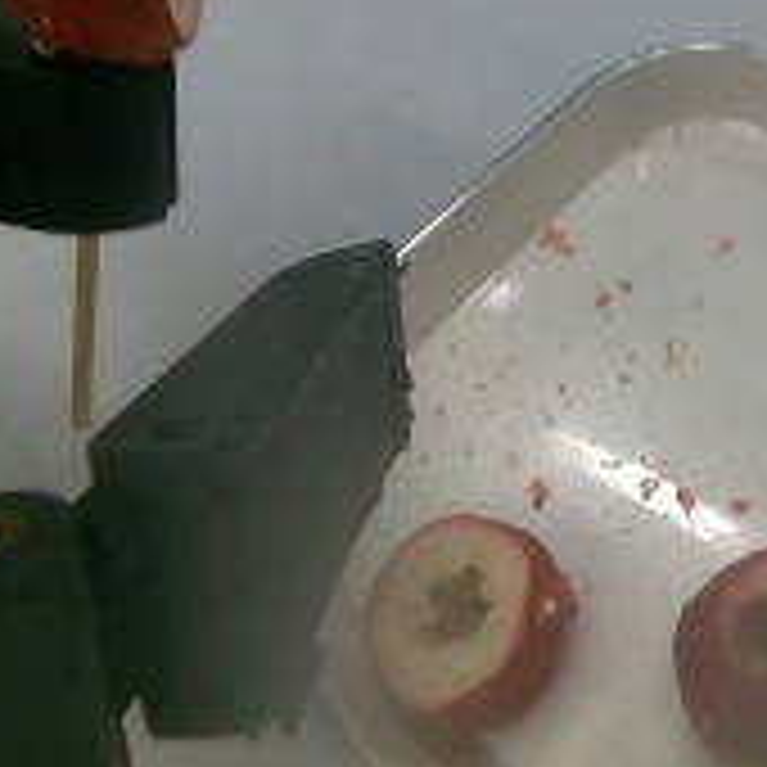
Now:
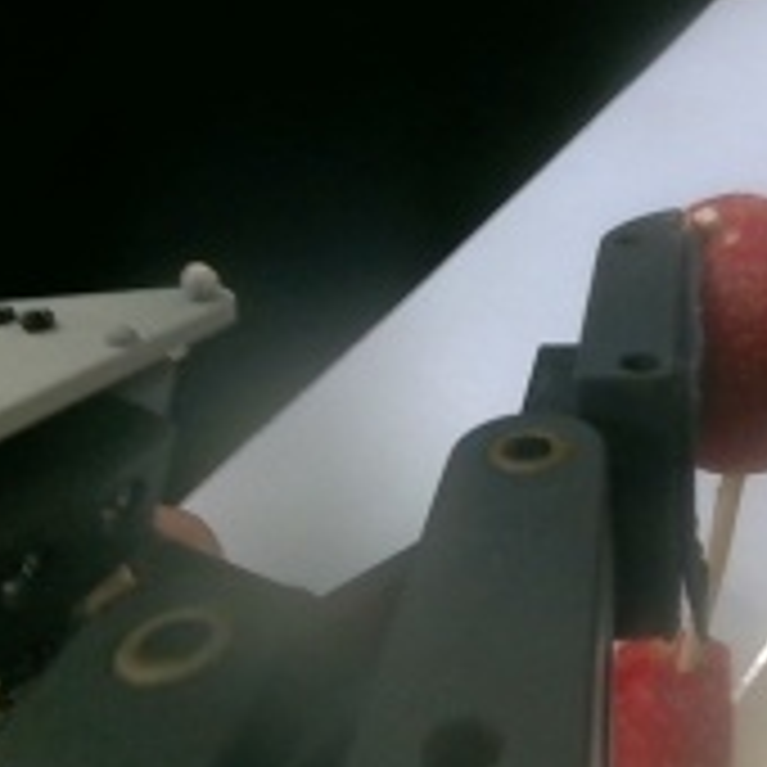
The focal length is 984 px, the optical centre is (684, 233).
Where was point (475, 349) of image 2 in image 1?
out of view
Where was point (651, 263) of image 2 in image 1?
on the gripper
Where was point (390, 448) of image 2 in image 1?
hidden
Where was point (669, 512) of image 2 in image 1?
on the gripper
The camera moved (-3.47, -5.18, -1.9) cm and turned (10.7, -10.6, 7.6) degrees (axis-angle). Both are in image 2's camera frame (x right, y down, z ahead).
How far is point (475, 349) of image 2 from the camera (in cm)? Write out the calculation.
Same point in image 1: out of view, so can't triangulate
Depth ~ 43.4 cm
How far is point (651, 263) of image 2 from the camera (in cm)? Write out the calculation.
Same point in image 1: it moves with the camera, so can't triangulate
Depth ~ 9.2 cm
